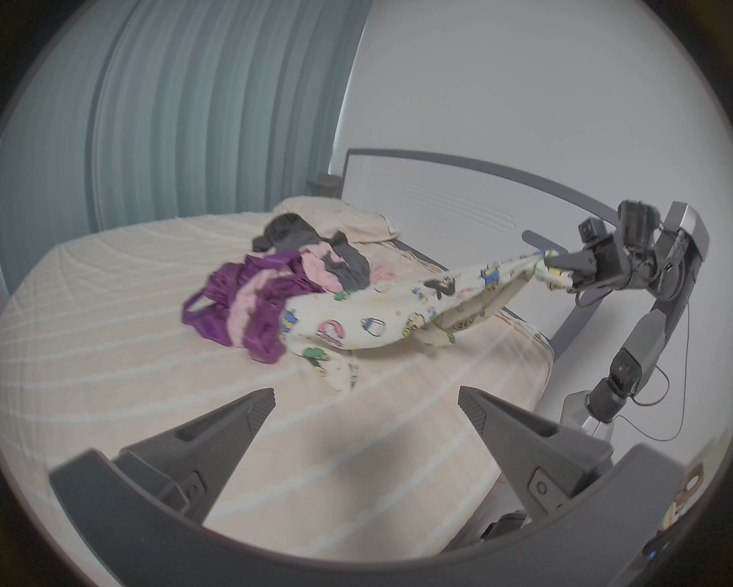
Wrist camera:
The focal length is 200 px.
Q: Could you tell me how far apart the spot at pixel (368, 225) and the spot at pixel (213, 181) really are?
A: 1.098 m
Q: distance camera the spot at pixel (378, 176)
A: 0.978 m
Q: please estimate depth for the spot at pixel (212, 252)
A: 0.550 m
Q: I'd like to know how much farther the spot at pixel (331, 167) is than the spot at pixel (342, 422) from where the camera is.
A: 1.158 m
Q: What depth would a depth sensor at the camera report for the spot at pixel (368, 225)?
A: 0.879 m
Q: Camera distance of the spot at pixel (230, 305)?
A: 0.343 m
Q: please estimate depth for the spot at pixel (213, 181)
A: 0.989 m
